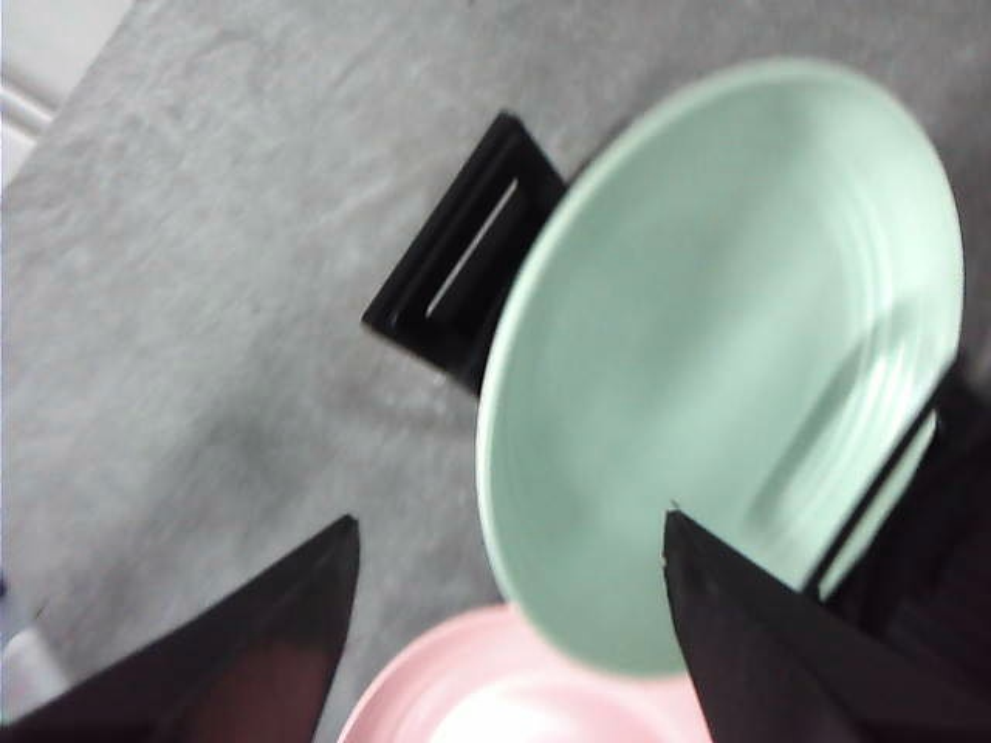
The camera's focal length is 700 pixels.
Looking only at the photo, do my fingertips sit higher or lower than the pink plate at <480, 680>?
In the photo, the fingertips appear higher than the pink plate at <480, 680>.

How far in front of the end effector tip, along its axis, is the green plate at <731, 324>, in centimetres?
Roughly 12.5 cm.

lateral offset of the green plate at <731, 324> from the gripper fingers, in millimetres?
Around 76 mm to the right.

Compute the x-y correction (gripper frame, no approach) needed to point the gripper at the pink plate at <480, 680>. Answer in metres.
It's 0.013 m to the left and 0.184 m down.

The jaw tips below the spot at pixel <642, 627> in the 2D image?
No.

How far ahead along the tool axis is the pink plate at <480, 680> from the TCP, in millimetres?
150 mm forward.

